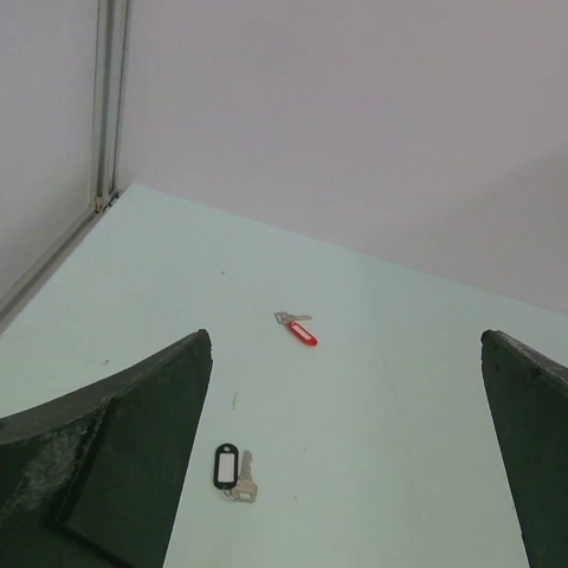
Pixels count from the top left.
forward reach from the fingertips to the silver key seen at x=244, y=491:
43 mm
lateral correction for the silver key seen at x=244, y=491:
left
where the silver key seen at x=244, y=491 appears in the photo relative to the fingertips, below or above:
below
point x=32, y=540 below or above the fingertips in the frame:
below
